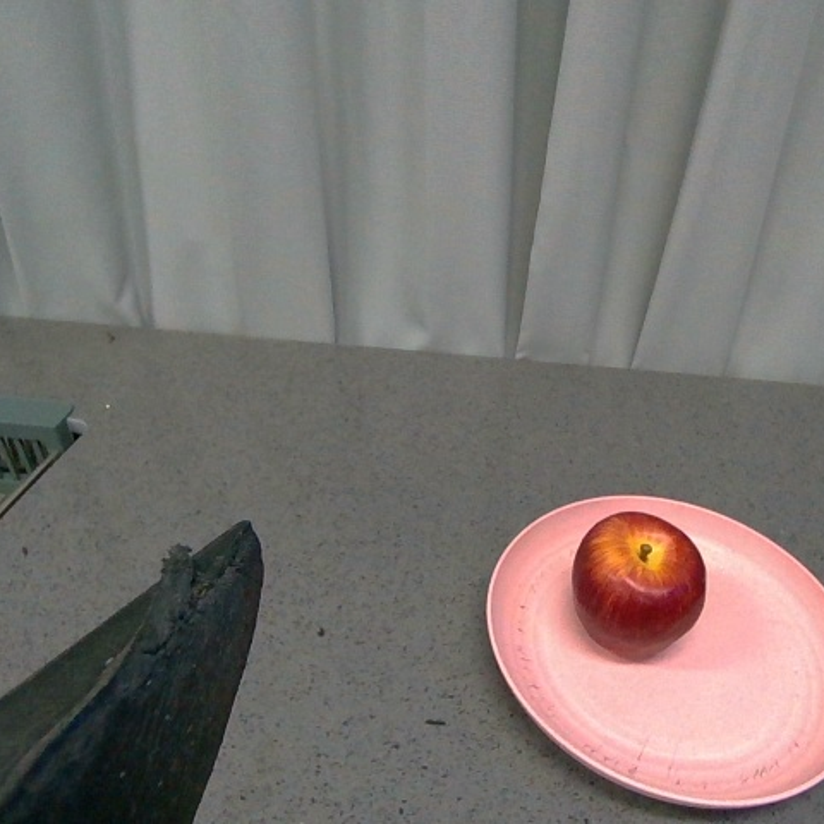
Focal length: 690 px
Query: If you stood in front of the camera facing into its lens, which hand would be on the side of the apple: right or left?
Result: left
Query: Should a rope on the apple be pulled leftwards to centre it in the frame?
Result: yes
